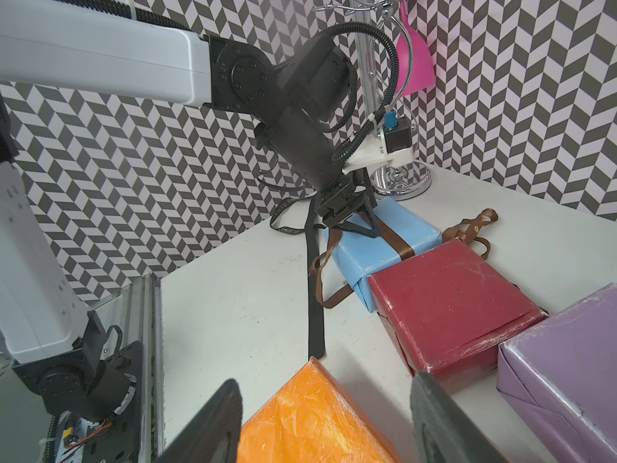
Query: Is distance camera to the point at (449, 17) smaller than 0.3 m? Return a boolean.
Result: false
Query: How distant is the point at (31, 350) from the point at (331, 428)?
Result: 0.330 m
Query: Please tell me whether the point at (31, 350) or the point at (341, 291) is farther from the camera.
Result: the point at (341, 291)
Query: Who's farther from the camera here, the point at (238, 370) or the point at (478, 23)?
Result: the point at (478, 23)
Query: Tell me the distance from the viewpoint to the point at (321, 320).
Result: 0.401 m
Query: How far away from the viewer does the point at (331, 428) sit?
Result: 0.219 m
